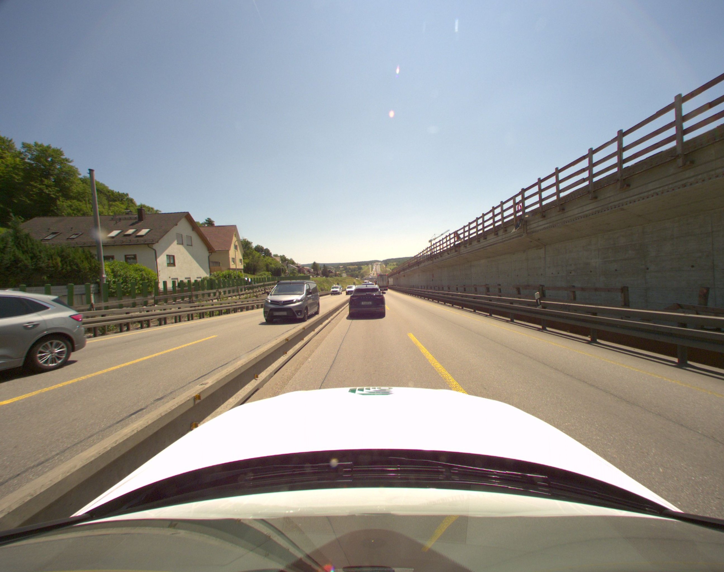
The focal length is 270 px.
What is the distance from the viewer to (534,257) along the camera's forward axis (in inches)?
591

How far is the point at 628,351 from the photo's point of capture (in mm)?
5964

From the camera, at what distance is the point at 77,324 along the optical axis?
5.87 metres

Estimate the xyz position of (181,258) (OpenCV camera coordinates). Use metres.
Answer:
(-23.40, -3.23, 34.07)

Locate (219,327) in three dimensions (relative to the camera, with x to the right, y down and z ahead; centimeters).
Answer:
(-630, 180, 1155)

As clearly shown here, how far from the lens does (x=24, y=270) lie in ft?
47.8

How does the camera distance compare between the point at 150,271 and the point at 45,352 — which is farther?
the point at 150,271

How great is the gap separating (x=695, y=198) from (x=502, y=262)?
454 inches

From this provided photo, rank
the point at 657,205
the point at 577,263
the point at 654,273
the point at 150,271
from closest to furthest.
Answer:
the point at 657,205 < the point at 654,273 < the point at 577,263 < the point at 150,271

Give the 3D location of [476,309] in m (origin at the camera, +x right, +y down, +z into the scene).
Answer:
(6.70, 1.54, 16.64)

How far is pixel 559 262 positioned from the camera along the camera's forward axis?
1308 cm

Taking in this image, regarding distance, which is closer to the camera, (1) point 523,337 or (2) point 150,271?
(1) point 523,337

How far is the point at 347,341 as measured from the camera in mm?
7488

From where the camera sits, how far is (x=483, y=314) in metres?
13.3

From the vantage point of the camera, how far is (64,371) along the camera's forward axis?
5.38 m

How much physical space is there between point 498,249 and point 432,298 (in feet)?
27.5

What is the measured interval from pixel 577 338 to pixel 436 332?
3.74 metres

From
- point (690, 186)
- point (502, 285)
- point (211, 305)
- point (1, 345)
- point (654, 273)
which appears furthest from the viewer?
point (502, 285)

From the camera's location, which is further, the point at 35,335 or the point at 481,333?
the point at 481,333

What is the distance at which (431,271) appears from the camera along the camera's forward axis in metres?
39.4

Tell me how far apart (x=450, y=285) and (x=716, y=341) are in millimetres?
21492

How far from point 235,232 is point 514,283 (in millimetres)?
53416

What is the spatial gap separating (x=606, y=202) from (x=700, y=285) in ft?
12.9
